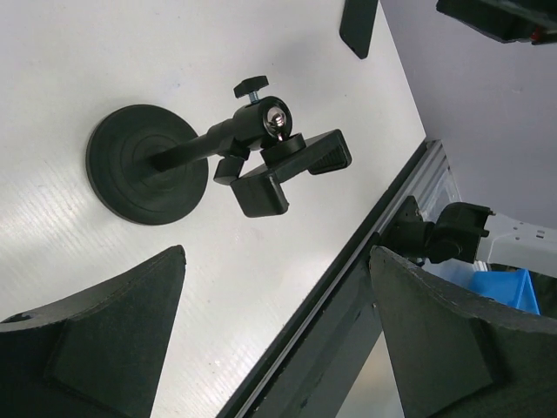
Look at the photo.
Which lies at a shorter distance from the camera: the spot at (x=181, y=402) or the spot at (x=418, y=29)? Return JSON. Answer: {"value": "spot at (x=181, y=402)"}
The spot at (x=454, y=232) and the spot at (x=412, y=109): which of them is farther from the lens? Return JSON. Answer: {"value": "spot at (x=412, y=109)"}
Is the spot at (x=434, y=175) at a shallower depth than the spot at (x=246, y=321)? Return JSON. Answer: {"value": false}
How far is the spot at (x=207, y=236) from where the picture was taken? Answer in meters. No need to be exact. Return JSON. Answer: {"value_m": 0.36}
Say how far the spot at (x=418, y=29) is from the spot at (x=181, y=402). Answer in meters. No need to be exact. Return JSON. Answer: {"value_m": 0.74}
